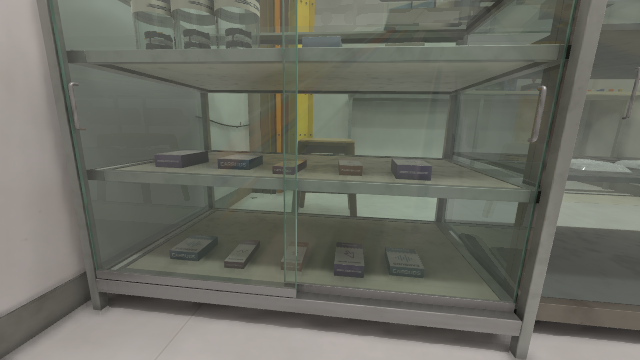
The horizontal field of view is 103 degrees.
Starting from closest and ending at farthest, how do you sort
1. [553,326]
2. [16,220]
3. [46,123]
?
[16,220] < [46,123] < [553,326]

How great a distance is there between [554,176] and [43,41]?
1186mm

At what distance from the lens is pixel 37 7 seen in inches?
23.85

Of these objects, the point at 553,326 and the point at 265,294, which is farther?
the point at 553,326

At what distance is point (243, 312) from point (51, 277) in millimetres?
497

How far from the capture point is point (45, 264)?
2.120 ft

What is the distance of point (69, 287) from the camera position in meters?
0.698

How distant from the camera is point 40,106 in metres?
0.621

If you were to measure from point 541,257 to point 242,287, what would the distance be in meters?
0.679

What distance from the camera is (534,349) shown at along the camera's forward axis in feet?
2.036

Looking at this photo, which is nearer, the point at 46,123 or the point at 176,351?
the point at 176,351

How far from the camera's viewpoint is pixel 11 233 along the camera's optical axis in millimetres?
578

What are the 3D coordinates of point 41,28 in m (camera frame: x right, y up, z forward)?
(-0.619, 0.337, 0.569)

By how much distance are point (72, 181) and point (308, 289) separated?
2.134 feet

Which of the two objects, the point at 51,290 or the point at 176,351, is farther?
the point at 51,290

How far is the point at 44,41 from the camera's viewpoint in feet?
1.883

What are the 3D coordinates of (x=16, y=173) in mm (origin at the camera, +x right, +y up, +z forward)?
(-690, 15, 582)

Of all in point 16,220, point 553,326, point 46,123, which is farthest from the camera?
point 553,326

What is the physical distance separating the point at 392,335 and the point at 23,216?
0.933 metres

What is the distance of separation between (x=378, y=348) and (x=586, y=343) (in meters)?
0.529

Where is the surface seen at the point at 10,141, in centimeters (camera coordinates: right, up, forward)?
(-68.8, 8.6, 56.9)

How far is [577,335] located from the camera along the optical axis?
2.185ft

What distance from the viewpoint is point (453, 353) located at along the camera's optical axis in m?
0.604
